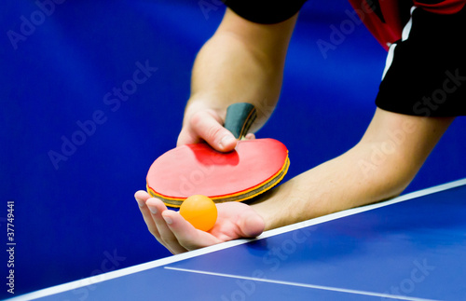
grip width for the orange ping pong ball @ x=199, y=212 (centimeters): 4.0
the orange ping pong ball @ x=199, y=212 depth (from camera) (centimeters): 79.1
